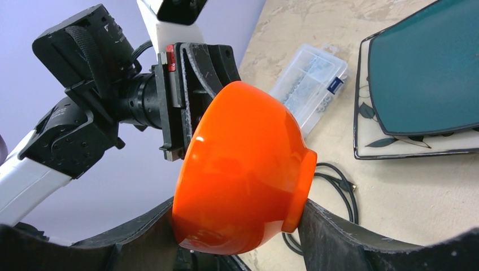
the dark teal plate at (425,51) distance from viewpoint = 0.312 m
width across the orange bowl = 0.061 m
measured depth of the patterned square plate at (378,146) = 0.325 m
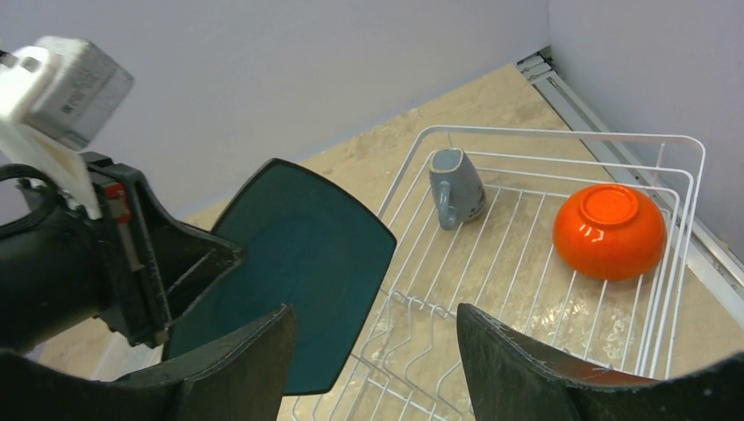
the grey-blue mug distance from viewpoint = 0.478 m
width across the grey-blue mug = 0.063 m
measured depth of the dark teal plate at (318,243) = 0.332 m
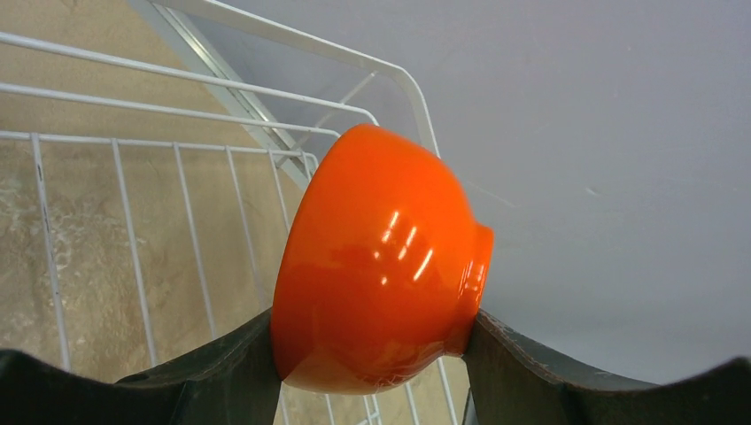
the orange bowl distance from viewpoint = 0.111 m
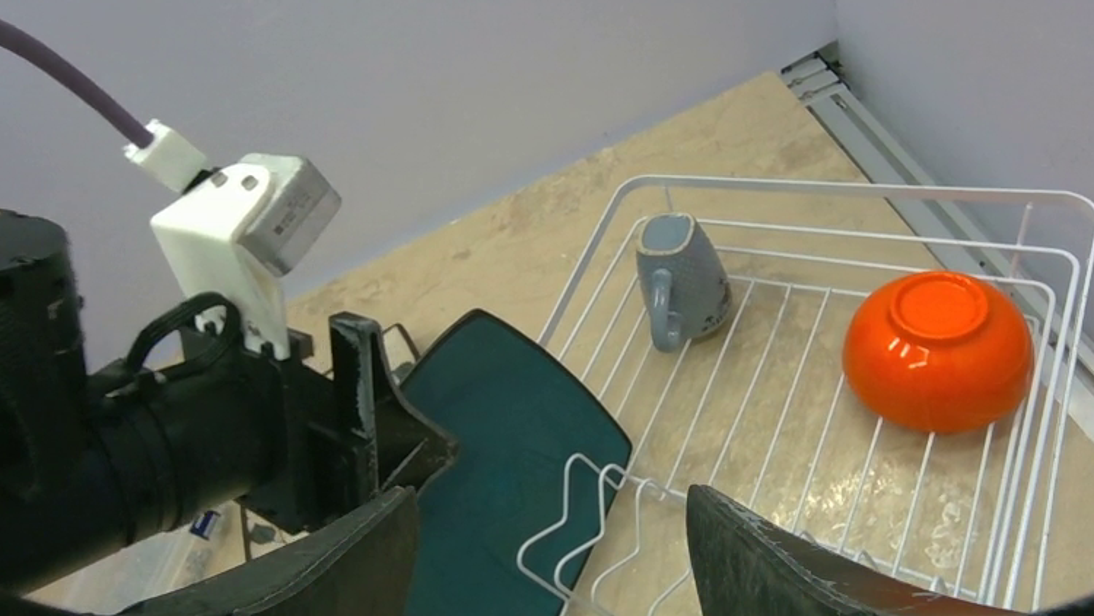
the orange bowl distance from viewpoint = 0.368 m
